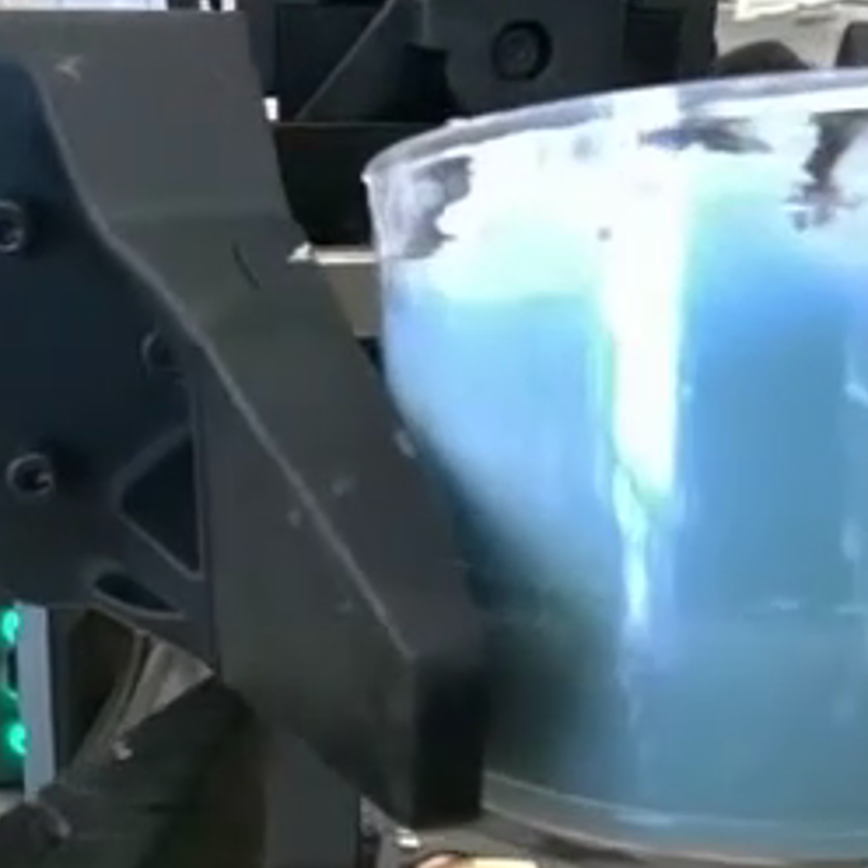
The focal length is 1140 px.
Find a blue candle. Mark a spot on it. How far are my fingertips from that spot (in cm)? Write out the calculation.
Where the fingertips would meet: at (500, 737), depth ~ 11.0 cm
Blue candle: at (775, 386), depth ~ 6.2 cm
Ahead = object depth - fingertip depth = 6.2 - 11.0 = -4.8 cm
Right of the fingertips ~ 1.1 cm
Down from the fingertips ~ -2.7 cm
Distance = sqrt(ahead**2 + right**2 + down**2) = sqrt((-4.8)**2 + 1.1**2 + (-2.7)**2) = 5.6 cm
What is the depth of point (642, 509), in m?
0.066
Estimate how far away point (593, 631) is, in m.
0.068
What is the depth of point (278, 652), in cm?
8.3
